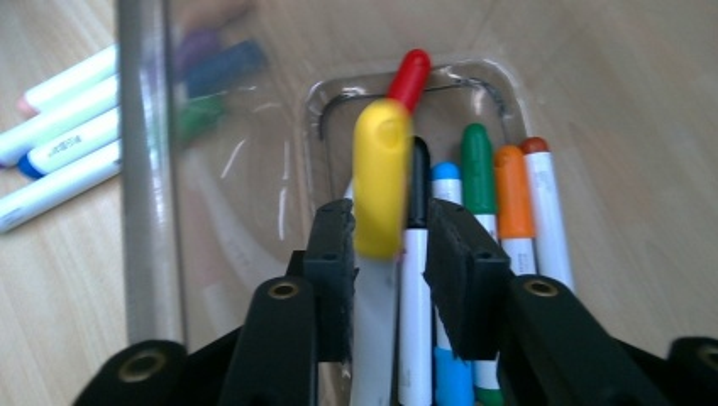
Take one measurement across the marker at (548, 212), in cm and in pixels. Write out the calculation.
Physical size ≈ 1.4 cm
Edges: (534, 215), (561, 211)
Apparent size = √((561 − 534)² + (215 − 211)²) = 27 px
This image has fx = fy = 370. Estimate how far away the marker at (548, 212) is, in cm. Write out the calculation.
Depth = focal length × physical size ÷ apparent size = 370 × 1.4 ÷ 27 = 19.2 cm
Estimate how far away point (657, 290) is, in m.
0.191
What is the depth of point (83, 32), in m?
0.210
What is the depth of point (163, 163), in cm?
6.7
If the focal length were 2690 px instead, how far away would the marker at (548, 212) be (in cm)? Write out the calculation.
Depth = focal length × physical size ÷ apparent size = 2690 × 1.4 ÷ 27 = 139.5 cm
